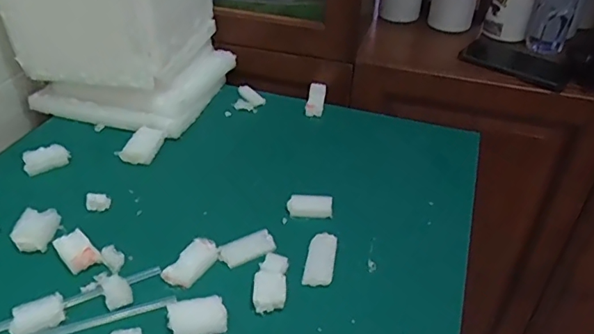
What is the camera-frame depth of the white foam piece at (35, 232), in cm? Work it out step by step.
Edges: (12, 229), (58, 229)
True size across the view ≈ 4.9 cm
Apparent size = 58 - 12 = 46 px
Focal length ≈ 520 px
Distance = focal length · true size / apparent size = 520 · 4.9 / 46 = 55.4 cm
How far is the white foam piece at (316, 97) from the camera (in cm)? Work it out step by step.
Edges: (318, 83), (312, 117)
True size across the view ≈ 5.4 cm
Apparent size = √((318 - 312)² + (117 - 83)²) = 35 px
Distance = focal length · true size / apparent size = 520 · 5.4 / 35 = 80.2 cm
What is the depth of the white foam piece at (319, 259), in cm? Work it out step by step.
Edges: (326, 232), (315, 287)
True size across the view ≈ 5.8 cm
Apparent size = √((326 - 315)² + (287 - 232)²) = 56 px
Distance = focal length · true size / apparent size = 520 · 5.8 / 56 = 53.9 cm
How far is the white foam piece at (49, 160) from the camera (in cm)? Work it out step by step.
Edges: (23, 166), (69, 151)
True size across the view ≈ 6.2 cm
Apparent size = √((69 - 23)² + (166 - 151)²) = 48 px
Distance = focal length · true size / apparent size = 520 · 6.2 / 48 = 67.2 cm
